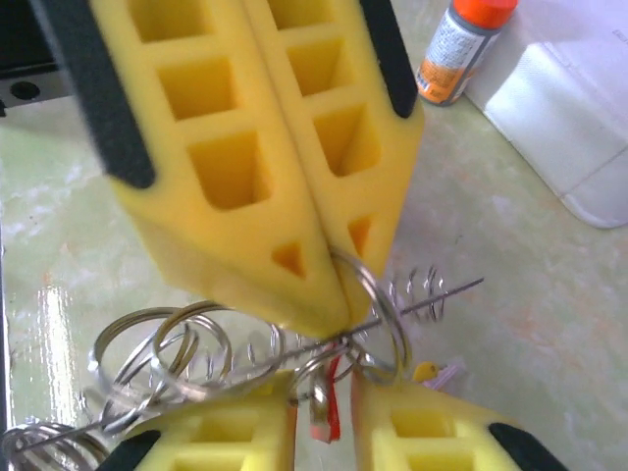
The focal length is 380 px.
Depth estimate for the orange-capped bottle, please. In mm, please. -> around 341 mm
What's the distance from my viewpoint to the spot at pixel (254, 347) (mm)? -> around 258 mm
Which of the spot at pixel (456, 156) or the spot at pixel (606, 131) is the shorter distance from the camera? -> the spot at pixel (606, 131)
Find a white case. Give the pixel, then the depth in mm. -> (574, 118), 328 mm
